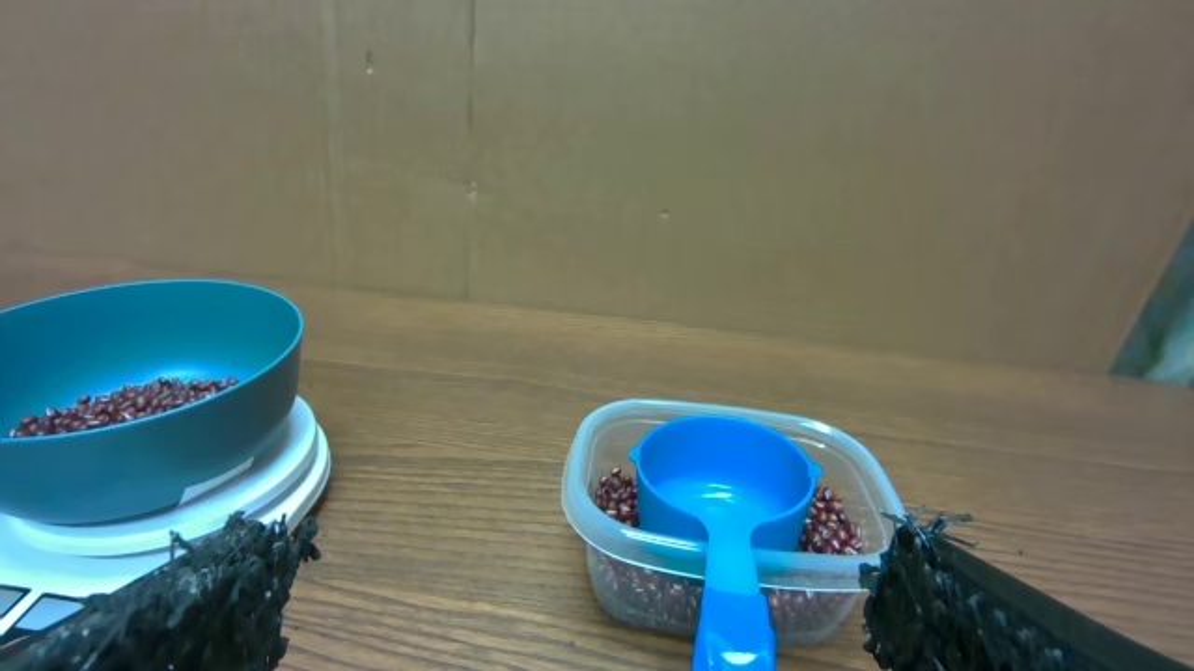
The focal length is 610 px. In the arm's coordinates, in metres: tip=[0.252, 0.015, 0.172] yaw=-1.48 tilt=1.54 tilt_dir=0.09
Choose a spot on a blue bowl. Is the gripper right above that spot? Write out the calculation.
Blue bowl: at (94, 342)
Spot straight below the gripper: below the image
Error right in the image ≈ -0.292 m
Error up in the image ≈ 0.248 m
Image right, in the arm's axes = (cos(yaw), sin(yaw)) = (cos(-1.48), sin(-1.48)) = (0.091, -0.996)
Image up, in the arm's axes = (-sin(yaw), cos(yaw)) = (0.996, 0.091)
Move = error right · image right + error up · image up = -0.292 · (0.091, -0.996) + 0.248 · (0.996, 0.091) = (0.220, 0.313) m
Goal = tip + move = (0.252, 0.015) + (0.220, 0.313) = (0.472, 0.328) m
Distance to move = √(0.220² + 0.313²) = 0.383 m
Lined up (within 0.02 m)? 0.383 ≥ 0.02, so no
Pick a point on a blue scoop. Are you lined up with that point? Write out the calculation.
Blue scoop: at (728, 476)
Spot straight below the gripper: below the image
Error right in the image ≈ 0.088 m
Error up in the image ≈ 0.202 m
Image right, in the arm's axes = (cos(yaw), sin(yaw)) = (cos(-1.48), sin(-1.48)) = (0.091, -0.996)
Image up, in the arm's axes = (-sin(yaw), cos(yaw)) = (0.996, 0.091)
Move = error right · image right + error up · image up = 0.088 · (0.091, -0.996) + 0.202 · (0.996, 0.091) = (0.209, -0.069) m
Goal = tip + move = (0.252, 0.015) + (0.209, -0.069) = (0.461, -0.054) m
Distance to move = √(0.209² + (-0.069)²) = 0.220 m
Lined up (within 0.02 m)? 0.220 ≥ 0.02, so no
